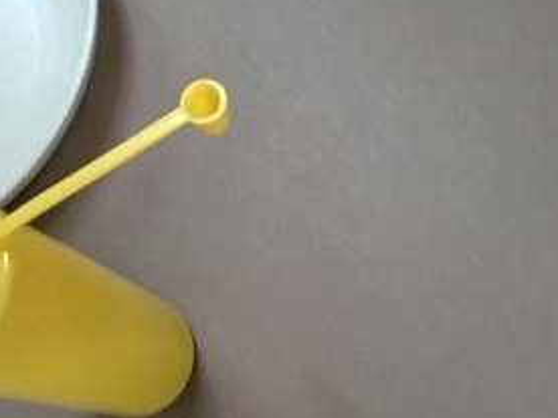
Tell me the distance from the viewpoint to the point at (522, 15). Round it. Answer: Approximately 0.31 m.
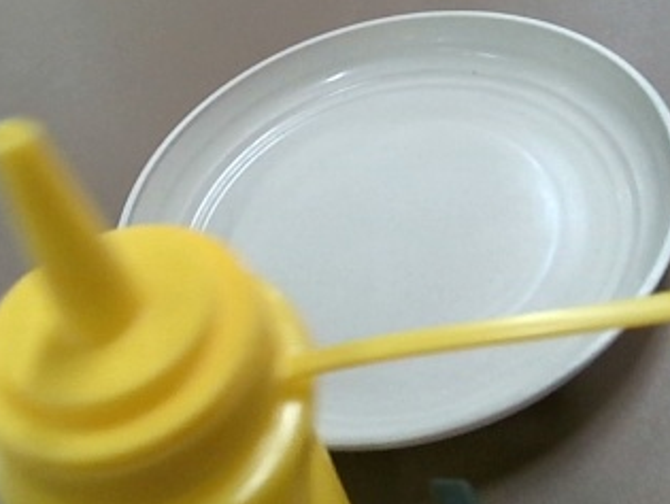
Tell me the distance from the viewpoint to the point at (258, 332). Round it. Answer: Approximately 0.11 m.
